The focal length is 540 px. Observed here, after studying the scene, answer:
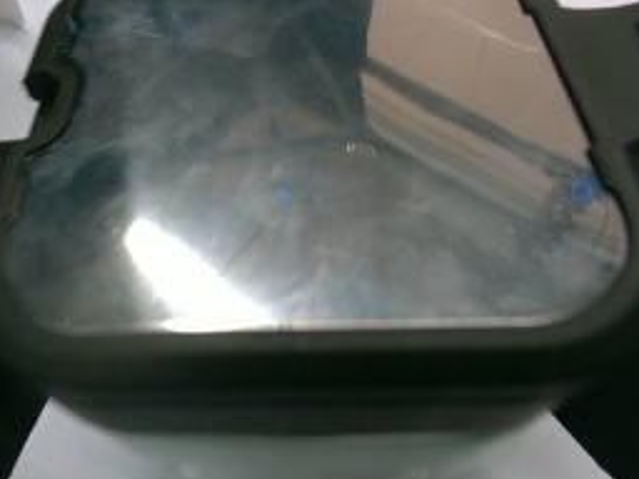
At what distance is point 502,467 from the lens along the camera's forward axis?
12.8 cm

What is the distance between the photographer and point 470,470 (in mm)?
127

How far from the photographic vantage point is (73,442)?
0.412ft

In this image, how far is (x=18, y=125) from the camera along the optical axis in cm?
18.5
